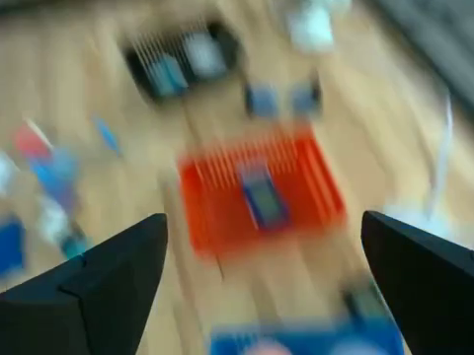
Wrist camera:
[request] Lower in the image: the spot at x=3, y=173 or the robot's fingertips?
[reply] the robot's fingertips
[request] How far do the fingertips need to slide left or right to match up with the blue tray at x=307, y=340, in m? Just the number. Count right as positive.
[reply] 0.051
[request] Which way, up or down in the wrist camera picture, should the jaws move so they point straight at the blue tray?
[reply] down
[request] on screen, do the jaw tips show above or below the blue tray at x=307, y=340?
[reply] above
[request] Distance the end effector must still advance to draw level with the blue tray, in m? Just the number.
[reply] 0.129
